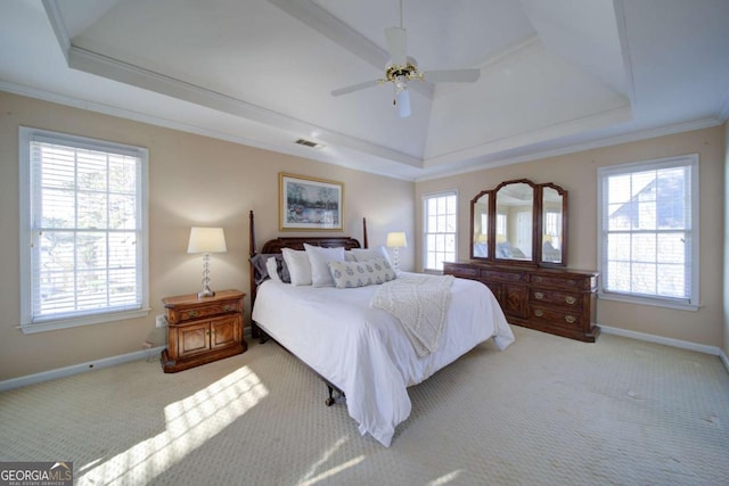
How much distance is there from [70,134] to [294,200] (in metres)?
2.34

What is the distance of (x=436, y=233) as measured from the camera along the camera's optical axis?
568cm

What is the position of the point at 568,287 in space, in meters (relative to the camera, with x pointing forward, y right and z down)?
(3.57, 2.66, 0.58)

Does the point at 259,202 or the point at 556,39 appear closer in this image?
the point at 556,39

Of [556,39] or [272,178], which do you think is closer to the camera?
[556,39]

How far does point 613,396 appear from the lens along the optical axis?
2264mm

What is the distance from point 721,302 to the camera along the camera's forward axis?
2973 mm

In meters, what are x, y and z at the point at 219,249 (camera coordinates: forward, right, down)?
(3.02, -1.60, 0.08)

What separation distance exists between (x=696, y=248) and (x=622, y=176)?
1.12m

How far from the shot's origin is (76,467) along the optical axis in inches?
62.2

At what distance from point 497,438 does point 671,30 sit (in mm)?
2839

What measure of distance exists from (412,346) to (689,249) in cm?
361

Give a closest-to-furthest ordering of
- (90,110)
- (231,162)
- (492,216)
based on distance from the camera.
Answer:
(90,110)
(231,162)
(492,216)

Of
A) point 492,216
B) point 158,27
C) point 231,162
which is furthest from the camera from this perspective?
point 492,216

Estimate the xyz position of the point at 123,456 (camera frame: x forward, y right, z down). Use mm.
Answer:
(1656, -1455, 1294)

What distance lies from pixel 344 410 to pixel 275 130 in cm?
308

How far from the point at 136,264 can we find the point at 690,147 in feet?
20.7

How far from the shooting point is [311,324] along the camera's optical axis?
2.31 meters

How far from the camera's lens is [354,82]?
3.18 m

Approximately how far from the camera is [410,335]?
6.76ft

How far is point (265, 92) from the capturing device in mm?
2982

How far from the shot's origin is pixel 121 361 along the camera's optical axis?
2.83 metres
